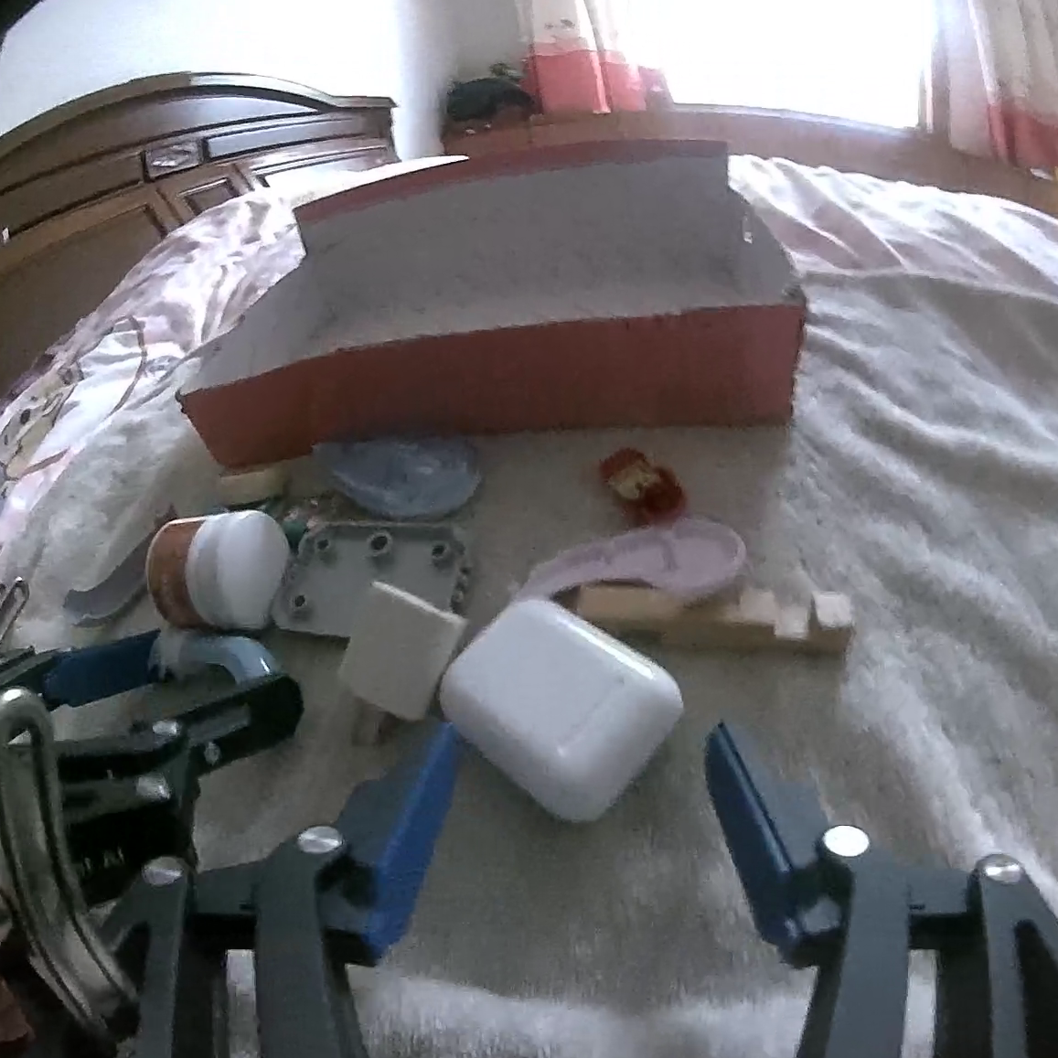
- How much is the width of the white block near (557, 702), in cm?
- approx. 5.1 cm
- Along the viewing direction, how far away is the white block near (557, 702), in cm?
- approx. 12.5 cm
